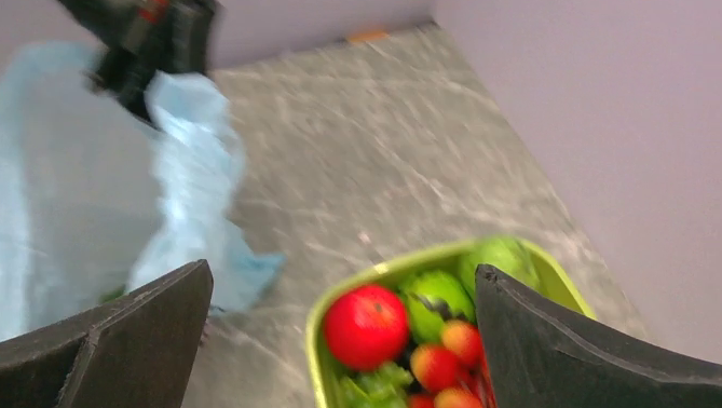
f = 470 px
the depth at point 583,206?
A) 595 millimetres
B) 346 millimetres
A) 595 millimetres
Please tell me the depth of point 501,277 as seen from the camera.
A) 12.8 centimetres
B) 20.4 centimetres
A) 12.8 centimetres
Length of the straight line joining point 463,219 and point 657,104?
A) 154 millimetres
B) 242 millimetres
B) 242 millimetres
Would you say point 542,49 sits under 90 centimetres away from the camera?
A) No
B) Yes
B) Yes
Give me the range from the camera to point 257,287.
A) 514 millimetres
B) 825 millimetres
A) 514 millimetres
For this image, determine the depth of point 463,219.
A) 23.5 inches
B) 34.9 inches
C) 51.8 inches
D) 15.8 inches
A) 23.5 inches
